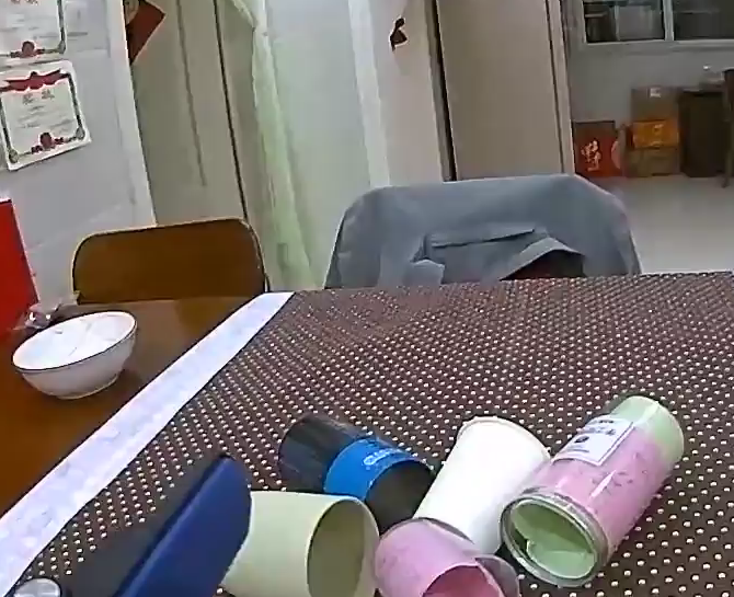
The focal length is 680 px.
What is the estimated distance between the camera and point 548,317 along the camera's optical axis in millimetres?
751

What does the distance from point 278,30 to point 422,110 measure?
109.3cm

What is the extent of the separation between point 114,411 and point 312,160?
1.979 metres

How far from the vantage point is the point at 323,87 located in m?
2.475

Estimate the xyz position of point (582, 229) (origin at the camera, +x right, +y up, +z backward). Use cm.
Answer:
(34.5, 11.1, -104.8)

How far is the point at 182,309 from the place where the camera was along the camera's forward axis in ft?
3.289

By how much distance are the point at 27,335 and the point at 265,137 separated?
162.6 centimetres

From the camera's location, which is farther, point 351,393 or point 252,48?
point 252,48

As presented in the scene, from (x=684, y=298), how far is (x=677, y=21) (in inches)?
180.35

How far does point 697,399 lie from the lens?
1.716 feet

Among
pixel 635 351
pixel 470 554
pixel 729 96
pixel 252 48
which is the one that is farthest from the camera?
pixel 729 96

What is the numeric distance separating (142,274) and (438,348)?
0.712 meters

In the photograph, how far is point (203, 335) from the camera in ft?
2.889

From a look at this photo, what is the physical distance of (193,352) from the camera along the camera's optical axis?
32.05 inches

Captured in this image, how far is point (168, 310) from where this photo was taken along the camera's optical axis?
1.005 m

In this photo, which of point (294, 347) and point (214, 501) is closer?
point (214, 501)

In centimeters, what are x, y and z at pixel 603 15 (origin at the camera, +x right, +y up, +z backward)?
(169.9, 212.7, -452.6)

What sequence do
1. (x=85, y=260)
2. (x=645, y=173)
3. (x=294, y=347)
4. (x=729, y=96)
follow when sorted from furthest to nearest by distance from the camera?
1. (x=645, y=173)
2. (x=729, y=96)
3. (x=85, y=260)
4. (x=294, y=347)

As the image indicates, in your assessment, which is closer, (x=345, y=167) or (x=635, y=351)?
(x=635, y=351)

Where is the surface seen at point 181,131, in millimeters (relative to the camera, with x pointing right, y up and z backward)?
(-738, 623, -2507)

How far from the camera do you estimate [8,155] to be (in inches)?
50.36

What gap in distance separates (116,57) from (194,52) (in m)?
0.855

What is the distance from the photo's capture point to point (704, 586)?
334 mm
